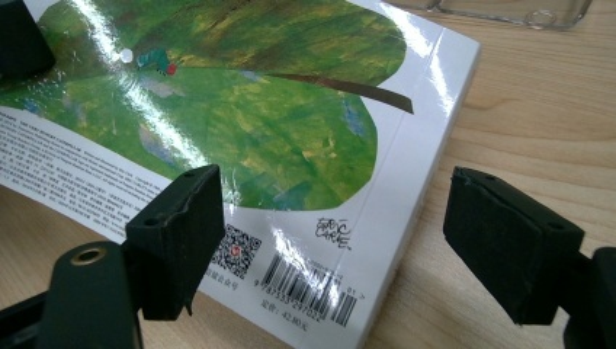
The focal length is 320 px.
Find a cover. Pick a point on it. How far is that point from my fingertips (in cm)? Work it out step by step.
Where the fingertips would meet: pixel (332, 192), depth ~ 11.2 cm
Cover: pixel (302, 92), depth ~ 11.9 cm
Forward = object depth - fingertip depth = 11.9 - 11.2 = 0.7 cm
Right of the fingertips ~ -1.1 cm
Down from the fingertips ~ -3.7 cm
Total distance = sqrt(forward**2 + right**2 + down**2) = sqrt(0.7**2 + (-1.1)**2 + (-3.7)**2) = 3.9 cm
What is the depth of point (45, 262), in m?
0.165
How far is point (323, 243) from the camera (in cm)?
10.6
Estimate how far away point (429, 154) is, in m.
0.110
